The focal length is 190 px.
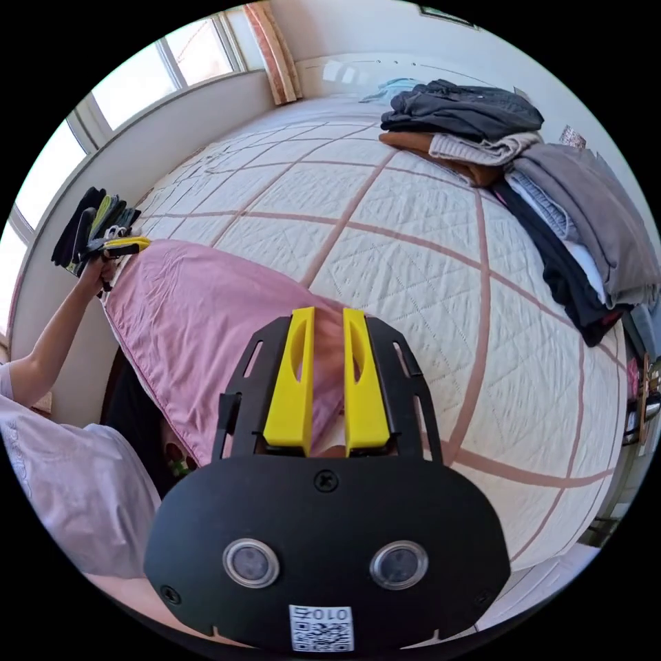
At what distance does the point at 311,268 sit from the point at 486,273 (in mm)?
215

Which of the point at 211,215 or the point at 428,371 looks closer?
the point at 428,371

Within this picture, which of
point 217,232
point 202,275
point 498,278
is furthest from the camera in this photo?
point 217,232

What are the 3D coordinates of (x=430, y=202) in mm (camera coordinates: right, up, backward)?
(156, 211, -236)

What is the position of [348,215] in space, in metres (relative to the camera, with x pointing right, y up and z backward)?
(0.024, 0.171, -0.240)

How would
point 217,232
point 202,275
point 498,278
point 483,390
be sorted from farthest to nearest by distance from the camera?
point 217,232 > point 202,275 > point 498,278 > point 483,390

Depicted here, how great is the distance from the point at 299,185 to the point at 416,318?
0.318 metres

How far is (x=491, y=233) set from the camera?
204 mm

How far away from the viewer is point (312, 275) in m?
0.210

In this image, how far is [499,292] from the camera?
0.567 feet

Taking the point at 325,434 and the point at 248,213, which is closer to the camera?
the point at 325,434

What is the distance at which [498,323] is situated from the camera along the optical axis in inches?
6.34

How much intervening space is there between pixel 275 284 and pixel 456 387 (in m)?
0.202

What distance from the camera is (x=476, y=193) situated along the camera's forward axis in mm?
239

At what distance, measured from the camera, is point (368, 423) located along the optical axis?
0.216 ft

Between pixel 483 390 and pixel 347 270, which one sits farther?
pixel 347 270

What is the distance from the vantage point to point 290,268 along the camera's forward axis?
0.218 metres

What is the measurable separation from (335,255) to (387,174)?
0.237m

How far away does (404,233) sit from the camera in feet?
0.712

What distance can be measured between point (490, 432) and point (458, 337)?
0.315 ft

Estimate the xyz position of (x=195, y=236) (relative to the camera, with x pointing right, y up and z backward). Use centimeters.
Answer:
(-26.2, 19.3, -28.7)

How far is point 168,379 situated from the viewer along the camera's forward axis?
17.7cm

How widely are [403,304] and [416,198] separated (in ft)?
0.668
